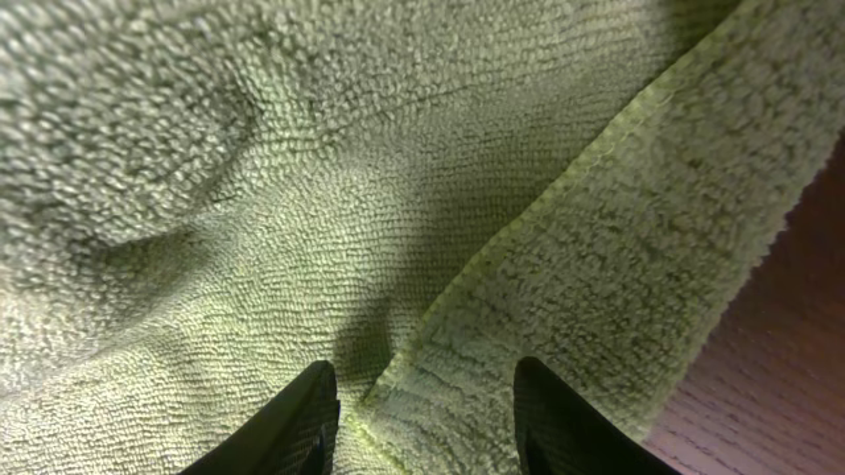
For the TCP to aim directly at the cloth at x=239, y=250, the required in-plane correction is 0.035 metres to the left and 0.033 metres up.
